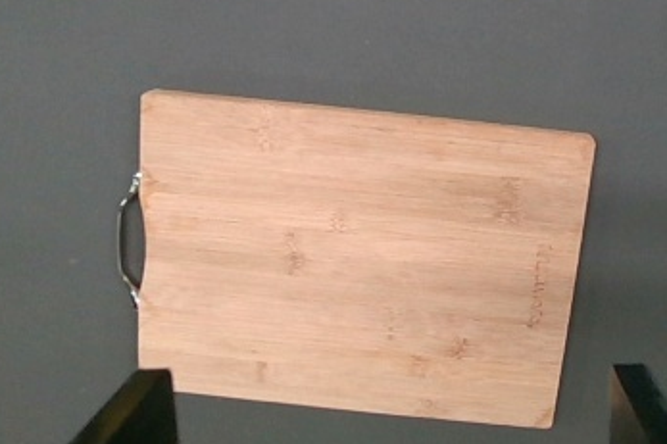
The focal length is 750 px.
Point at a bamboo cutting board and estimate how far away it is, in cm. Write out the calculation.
Position in the image: (352, 260)
Edges: (147, 238), (573, 282)
Span in the image = √((573 - 147)² + (282 - 238)²) = 428 px
Real span ≈ 32.3 cm
Distance = focal length × real span / span in the image = 750 × 32.3 / 428 = 56.6 cm
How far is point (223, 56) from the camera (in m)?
0.54
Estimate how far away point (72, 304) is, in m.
0.58
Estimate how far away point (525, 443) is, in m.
0.60
